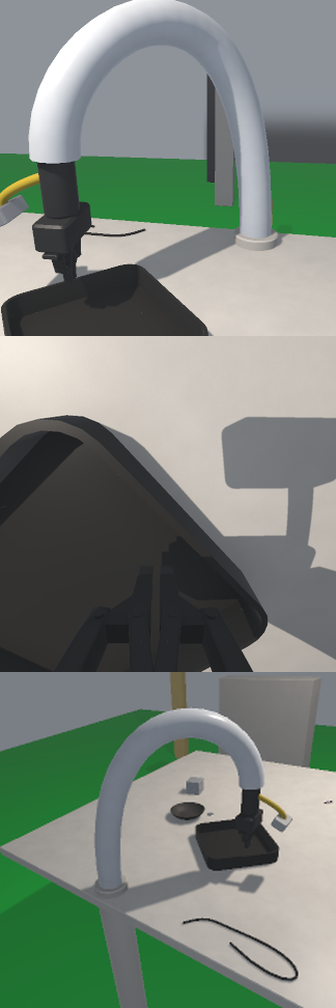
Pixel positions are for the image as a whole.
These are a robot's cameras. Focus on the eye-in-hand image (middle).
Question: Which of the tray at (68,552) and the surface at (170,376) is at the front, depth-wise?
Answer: When the tray at (68,552) and the surface at (170,376) are compared by distance to the camera, the closer is the surface at (170,376).

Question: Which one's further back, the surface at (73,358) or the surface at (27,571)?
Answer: Out of the surface at (73,358) and the surface at (27,571), the one further from the camera is the surface at (27,571).

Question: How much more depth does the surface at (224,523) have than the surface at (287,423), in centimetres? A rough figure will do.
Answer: Relative to the surface at (287,423), the surface at (224,523) is further back by 3 cm.

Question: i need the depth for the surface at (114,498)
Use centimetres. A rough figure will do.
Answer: The depth of the surface at (114,498) is 14 cm.

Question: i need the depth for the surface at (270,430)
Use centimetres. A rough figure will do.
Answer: The picture puts the surface at (270,430) at a depth of 14 cm.

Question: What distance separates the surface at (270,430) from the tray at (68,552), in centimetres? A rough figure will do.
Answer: Taking depth into account, the surface at (270,430) and the tray at (68,552) are 16 cm apart.

